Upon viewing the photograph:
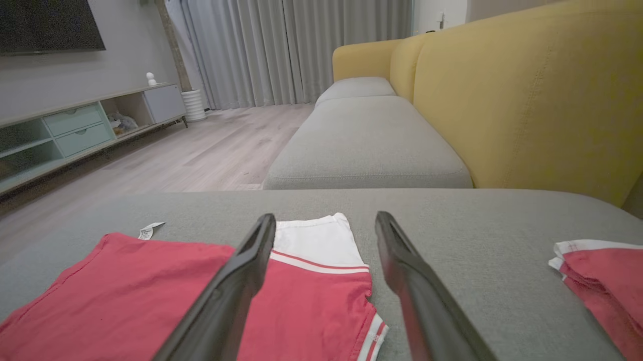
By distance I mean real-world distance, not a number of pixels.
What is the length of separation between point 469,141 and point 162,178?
5.762ft

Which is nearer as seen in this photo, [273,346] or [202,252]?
[273,346]

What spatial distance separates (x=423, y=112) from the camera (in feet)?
3.964

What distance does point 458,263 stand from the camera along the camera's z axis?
0.289 meters

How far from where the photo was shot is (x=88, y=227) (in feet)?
1.510

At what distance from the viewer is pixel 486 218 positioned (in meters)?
0.363

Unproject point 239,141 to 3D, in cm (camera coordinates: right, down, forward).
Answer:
(-74.5, -54.3, 223.6)

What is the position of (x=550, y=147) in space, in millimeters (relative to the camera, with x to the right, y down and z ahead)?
(454, -106, 475)

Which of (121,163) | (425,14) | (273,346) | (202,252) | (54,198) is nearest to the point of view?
(273,346)

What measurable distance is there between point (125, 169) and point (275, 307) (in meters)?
2.210

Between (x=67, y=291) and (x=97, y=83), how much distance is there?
279.4 cm

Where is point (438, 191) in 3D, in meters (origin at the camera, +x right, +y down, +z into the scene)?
(0.217, -0.017, 0.459)

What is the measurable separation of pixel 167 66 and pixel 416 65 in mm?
3020

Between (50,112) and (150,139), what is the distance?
1076 millimetres

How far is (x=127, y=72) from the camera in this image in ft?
8.071

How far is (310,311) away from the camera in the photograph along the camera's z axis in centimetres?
24.6

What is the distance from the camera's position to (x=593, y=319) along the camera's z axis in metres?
0.220

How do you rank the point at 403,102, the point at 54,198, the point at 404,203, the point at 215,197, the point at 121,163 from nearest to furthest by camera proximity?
the point at 404,203 → the point at 215,197 → the point at 403,102 → the point at 54,198 → the point at 121,163

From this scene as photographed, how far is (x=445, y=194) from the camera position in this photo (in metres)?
0.446

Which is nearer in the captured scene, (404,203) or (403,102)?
(404,203)

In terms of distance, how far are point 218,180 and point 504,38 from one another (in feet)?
4.759

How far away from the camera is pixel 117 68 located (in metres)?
2.349

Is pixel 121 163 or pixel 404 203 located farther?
pixel 121 163
